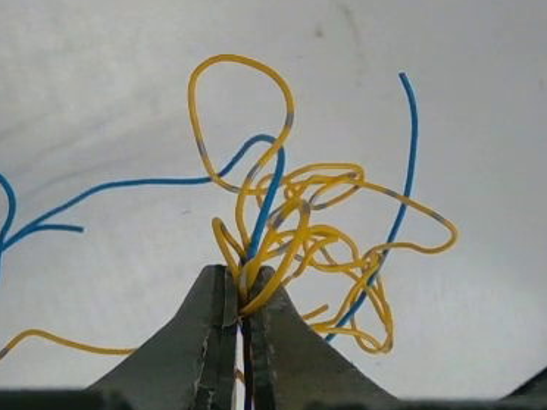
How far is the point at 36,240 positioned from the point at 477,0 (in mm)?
223

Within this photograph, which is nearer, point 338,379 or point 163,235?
point 338,379

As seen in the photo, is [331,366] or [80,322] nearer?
[331,366]

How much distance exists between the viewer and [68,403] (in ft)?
0.11

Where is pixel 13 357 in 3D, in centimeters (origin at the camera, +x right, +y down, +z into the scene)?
(-9.5, 5.5, 23.1)

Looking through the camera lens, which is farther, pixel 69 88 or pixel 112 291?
pixel 112 291

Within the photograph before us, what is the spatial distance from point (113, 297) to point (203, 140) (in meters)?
0.07

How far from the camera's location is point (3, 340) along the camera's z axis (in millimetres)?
228

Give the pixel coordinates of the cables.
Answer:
(312, 228)

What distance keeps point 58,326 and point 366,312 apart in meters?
0.14

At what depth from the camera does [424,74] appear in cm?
29.9

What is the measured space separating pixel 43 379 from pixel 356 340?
5.64 inches

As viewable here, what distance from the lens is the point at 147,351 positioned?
9.4cm

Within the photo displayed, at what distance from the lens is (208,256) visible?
0.26 m

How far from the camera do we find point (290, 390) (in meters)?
0.08

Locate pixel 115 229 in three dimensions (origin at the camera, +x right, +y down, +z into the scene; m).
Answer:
(-0.060, 0.009, 0.241)

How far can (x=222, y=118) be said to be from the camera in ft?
0.83

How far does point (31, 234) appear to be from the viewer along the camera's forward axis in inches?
8.87
